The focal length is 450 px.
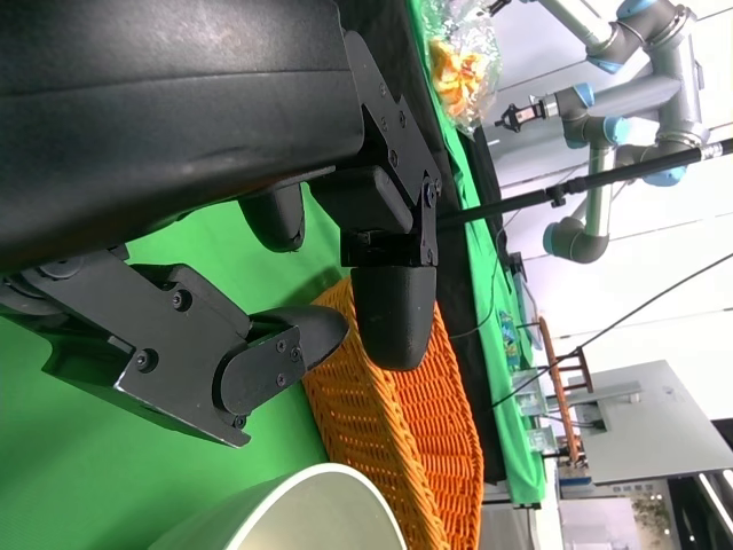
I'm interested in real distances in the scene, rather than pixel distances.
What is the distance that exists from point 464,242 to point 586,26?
2.936 ft

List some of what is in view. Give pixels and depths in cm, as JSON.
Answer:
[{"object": "basket", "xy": [400, 435], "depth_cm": 30.7}]

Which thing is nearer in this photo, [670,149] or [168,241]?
[168,241]

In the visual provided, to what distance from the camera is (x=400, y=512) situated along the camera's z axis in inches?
13.45

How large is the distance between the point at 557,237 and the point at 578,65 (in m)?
0.638

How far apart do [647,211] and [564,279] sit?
0.410 m

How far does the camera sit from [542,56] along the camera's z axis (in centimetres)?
159.1

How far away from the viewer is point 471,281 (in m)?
0.891

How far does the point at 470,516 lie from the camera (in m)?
0.433

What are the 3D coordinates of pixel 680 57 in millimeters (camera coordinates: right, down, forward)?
(924, -656, 1334)

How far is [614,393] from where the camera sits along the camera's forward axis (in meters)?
1.442

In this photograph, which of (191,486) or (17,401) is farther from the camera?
(191,486)

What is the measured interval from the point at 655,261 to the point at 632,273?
9.5 centimetres

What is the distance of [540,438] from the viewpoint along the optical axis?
1.008 metres

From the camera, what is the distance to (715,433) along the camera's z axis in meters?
1.223

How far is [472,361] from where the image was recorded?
948 millimetres

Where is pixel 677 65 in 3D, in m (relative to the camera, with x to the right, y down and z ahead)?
(0.920, -0.636, 1.344)

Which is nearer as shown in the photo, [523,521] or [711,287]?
[523,521]
